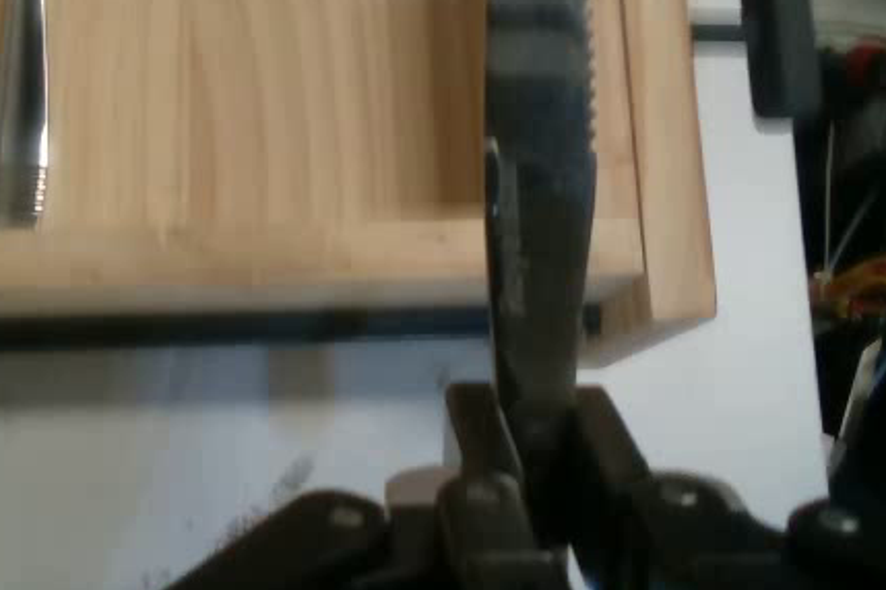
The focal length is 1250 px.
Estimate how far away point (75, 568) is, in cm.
39.3
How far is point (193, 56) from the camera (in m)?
0.410
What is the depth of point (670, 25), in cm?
32.2
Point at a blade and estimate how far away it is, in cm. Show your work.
Position in the image: (538, 56)
Opposite edges: (486, 107), (591, 107)
Size in the image = 591 − 486 = 105 px
Real size ≈ 1.4 cm
Distance = focal length × real size / size in the image = 1250 × 1.4 / 105 = 16.7 cm
